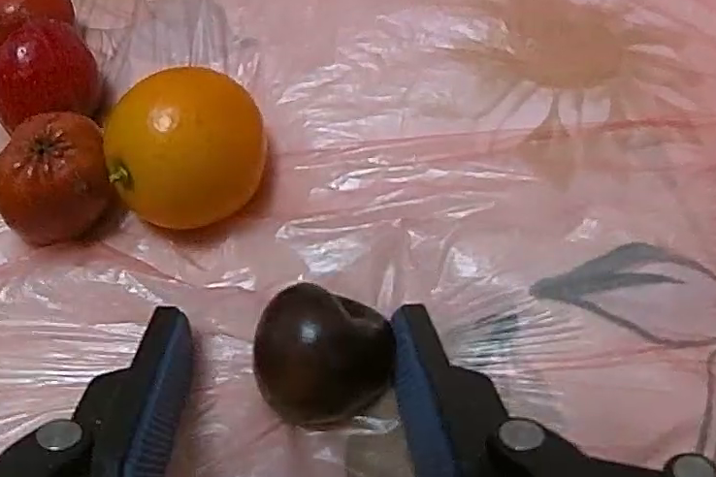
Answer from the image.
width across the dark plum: 1.1 inches
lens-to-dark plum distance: 3.9 inches
